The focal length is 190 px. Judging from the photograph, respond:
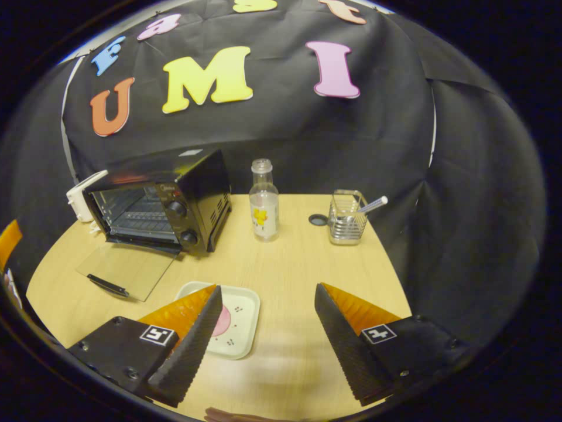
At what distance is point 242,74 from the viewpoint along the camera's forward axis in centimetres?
46.8

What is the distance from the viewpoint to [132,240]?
0.36 m

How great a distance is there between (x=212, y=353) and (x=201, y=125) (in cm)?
72.5

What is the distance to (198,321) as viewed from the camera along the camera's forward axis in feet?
0.28

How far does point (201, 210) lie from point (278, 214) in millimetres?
159

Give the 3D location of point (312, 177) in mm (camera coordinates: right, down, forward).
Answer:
(118, -140, 674)

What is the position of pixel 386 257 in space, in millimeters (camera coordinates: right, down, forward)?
(242, 117, 368)

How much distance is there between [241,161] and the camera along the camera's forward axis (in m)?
0.64

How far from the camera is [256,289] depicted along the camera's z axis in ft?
1.00

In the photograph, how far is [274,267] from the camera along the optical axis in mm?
353

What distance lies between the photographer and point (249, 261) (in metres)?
0.37

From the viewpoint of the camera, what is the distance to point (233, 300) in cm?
28.2

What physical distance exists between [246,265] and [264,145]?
1.504 ft

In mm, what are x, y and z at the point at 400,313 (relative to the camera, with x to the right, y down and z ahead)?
(225, 206, 240)

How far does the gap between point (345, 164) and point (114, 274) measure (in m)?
0.81

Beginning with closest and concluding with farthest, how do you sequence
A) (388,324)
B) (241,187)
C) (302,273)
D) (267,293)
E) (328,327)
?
(388,324) < (328,327) < (267,293) < (302,273) < (241,187)

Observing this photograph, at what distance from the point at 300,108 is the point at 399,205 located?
612 millimetres

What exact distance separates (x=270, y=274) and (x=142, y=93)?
86.6 centimetres

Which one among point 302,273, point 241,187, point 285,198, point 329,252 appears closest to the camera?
point 302,273

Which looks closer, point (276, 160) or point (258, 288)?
point (258, 288)

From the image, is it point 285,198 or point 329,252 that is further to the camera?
point 285,198

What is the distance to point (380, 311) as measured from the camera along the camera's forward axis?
90 millimetres

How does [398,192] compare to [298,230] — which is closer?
[298,230]
